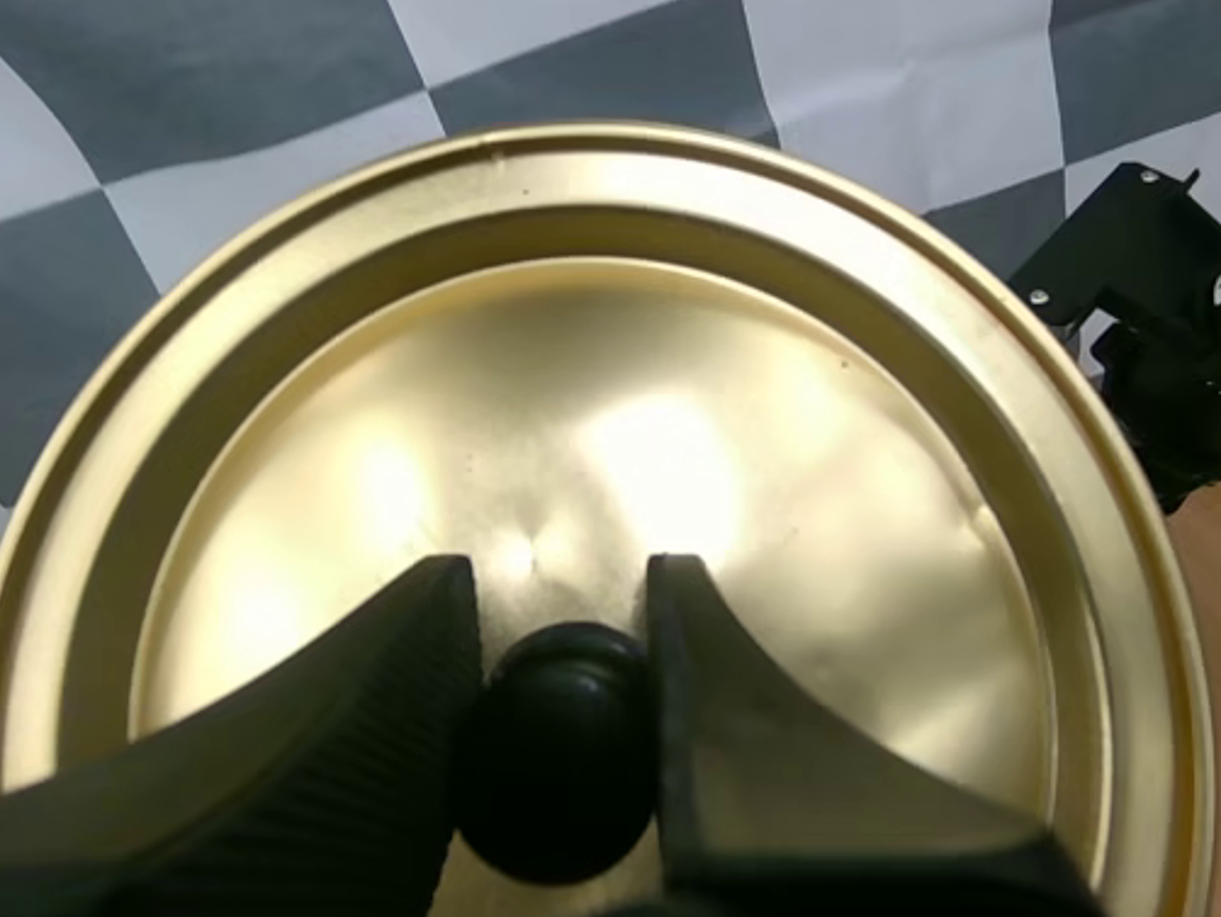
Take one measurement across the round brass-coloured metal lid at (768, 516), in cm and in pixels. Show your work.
Physical size ≈ 17.0 cm
Edges: (56, 435), (1173, 563)
Size in pixels = √((1173 − 56)² + (563 − 435)²) = 1124 px
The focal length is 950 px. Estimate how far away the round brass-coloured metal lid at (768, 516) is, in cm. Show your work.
Distance = focal length × physical size / size in pixels = 950 × 17.0 / 1124 = 14.4 cm
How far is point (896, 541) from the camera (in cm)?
15.2
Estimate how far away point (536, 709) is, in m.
0.11
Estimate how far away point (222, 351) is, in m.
0.15
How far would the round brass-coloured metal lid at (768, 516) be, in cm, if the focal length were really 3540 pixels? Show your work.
Distance = focal length × physical size / size in pixels = 3540 × 17.0 / 1124 = 53.5 cm
